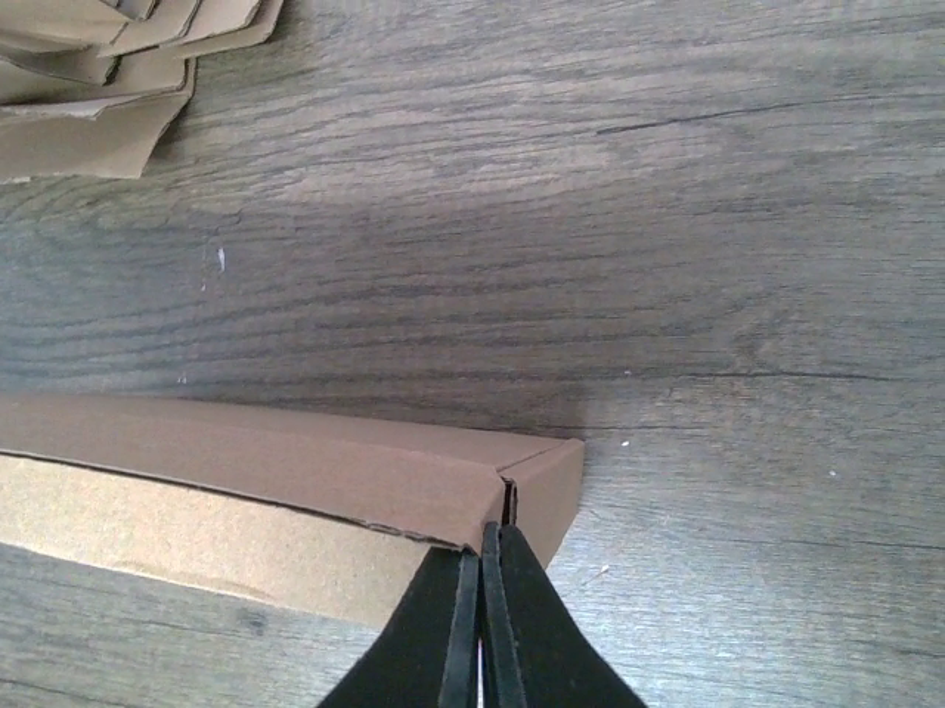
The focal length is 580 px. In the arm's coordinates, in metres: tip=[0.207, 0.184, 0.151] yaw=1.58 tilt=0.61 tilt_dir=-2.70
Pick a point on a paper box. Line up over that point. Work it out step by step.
Paper box: at (313, 512)
Where the gripper would land: (553, 499)
Offset right in the image ≈ -0.033 m
Offset up in the image ≈ 0.006 m (as if seen from straight overhead; perspective puts the point's pixel below the landing spot)
Image right, in the arm's axes = (cos(yaw), sin(yaw)) = (cos(1.58), sin(1.58)) = (-0.009, 1.000)
Image up, in the arm's axes = (-sin(yaw), cos(yaw)) = (-1.000, -0.009)
Move = offset right × image right + offset up × image up = -0.033 × (-0.009, 1.000) + 0.006 × (-1.000, -0.009) = (-0.006, -0.033) m
Goal = tip + move = (0.207, 0.184) + (-0.006, -0.033) = (0.201, 0.151) m
Length of the move = √((-0.006)² + (-0.033)²) = 0.034 m
Lined up to begin with (within 0.02 m)? 0.034 ≥ 0.02, so no
